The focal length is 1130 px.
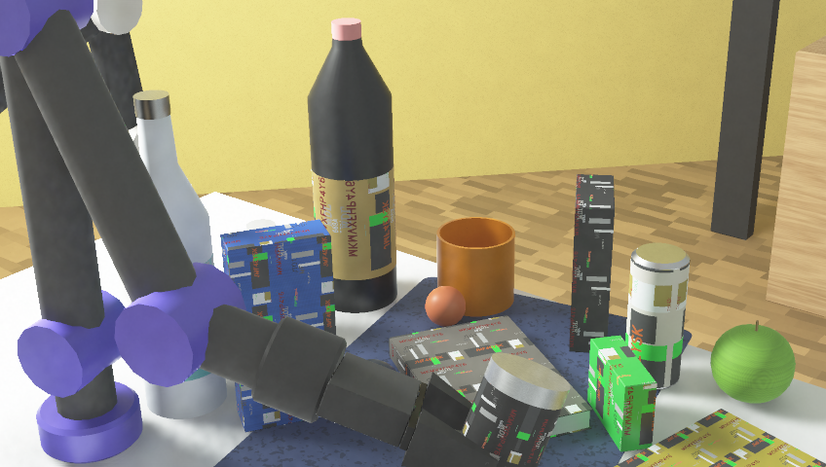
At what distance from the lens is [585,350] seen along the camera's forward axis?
114.1cm

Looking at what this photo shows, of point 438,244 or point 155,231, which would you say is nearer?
point 155,231

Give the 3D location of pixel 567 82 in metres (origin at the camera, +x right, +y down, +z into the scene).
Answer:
(0.465, -0.456, 3.408)

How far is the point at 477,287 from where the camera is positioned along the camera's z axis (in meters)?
1.202

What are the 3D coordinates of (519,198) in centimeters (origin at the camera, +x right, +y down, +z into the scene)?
(31.3, -10.1, 331.7)

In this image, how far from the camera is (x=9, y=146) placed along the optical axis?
326.5 cm

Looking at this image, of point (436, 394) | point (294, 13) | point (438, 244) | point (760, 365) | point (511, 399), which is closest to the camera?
point (511, 399)

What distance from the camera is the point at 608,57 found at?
3.393 meters

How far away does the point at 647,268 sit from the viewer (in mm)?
1024

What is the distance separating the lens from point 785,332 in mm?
2567

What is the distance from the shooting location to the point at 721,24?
3397 mm

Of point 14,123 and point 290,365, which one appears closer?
point 290,365

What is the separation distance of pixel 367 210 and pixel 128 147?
0.379m

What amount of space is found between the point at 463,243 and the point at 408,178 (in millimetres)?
2208

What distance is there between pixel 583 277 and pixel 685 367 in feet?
0.441

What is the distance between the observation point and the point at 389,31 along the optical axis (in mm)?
3274

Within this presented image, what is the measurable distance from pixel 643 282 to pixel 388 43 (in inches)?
92.53
